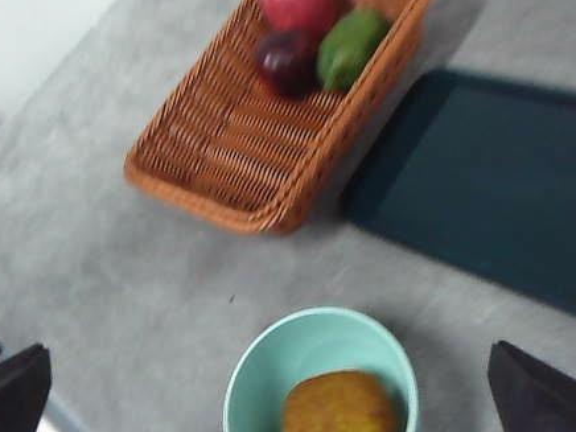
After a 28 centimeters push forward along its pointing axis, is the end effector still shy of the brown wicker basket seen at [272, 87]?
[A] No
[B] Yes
[B] Yes
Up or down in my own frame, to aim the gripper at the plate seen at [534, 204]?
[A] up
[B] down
[B] down
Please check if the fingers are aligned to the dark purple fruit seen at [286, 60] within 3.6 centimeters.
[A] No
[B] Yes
[B] Yes
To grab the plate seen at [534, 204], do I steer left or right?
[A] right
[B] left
[A] right
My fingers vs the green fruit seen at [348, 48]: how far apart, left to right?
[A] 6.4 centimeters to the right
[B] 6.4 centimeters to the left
[A] 6.4 centimeters to the right
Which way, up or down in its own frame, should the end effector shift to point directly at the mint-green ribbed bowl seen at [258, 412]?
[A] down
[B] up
[A] down
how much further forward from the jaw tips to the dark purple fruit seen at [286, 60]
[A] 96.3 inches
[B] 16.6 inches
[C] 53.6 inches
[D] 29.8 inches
[B] 16.6 inches
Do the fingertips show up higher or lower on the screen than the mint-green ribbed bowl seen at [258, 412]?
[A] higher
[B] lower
[A] higher
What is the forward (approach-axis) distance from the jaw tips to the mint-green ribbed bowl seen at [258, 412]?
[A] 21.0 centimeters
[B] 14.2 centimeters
[A] 21.0 centimeters
